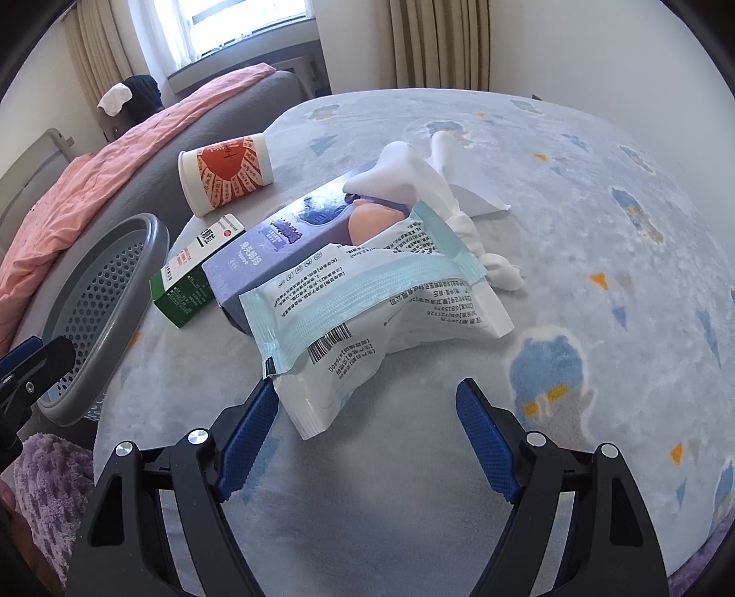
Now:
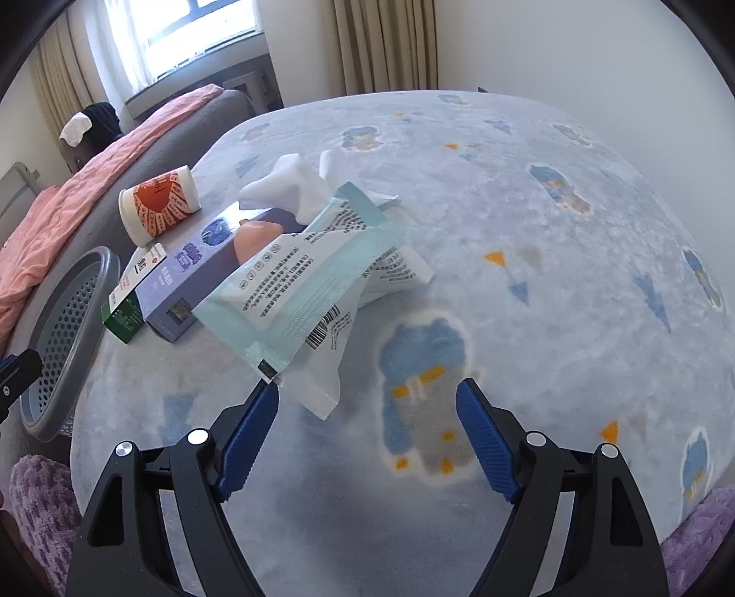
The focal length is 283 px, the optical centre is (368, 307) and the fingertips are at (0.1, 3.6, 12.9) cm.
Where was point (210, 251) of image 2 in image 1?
[313, 231]
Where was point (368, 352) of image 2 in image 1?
[500, 365]
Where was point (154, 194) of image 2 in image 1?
[223, 159]
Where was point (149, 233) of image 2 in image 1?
[211, 202]
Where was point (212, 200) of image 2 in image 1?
[286, 175]
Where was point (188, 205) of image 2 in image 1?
[261, 177]
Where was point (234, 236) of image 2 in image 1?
[346, 217]
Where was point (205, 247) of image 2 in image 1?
[304, 225]
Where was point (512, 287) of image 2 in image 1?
[614, 311]
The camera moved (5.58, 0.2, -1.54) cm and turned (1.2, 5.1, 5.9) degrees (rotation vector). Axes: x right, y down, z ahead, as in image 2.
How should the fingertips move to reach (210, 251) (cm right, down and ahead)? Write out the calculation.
In image 1: (313, 231)
Lens distortion: too large to triangulate
Depth ≈ 16.0 cm
Right of the camera ≈ -10.3 cm
Down from the camera ≈ -3.6 cm
Offset = (right, down, depth) − fingertips = (-10.3, -3.6, 16.0) − (0.1, 3.6, 12.9) = (-10.4, -7.2, 3.1) cm
Between the fingers? no
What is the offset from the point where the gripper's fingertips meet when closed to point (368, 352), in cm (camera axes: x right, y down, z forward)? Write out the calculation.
In image 1: (500, 365)
Lens distortion: too large to triangulate
Depth ≈ 14.6 cm
Right of the camera = (x − centre x) × depth / focal length = (368 − 368) × 14.6 / 283 = 0.0 cm
Down from the camera = (y − centre y) × depth / focal length = (352 − 307) × 14.6 / 283 = 2.3 cm
Offset = (right, down, depth) − fingertips = (0.0, 2.3, 14.6) − (0.1, 3.6, 12.9) = (-0.1, -1.3, 1.7) cm
Between the fingers? no
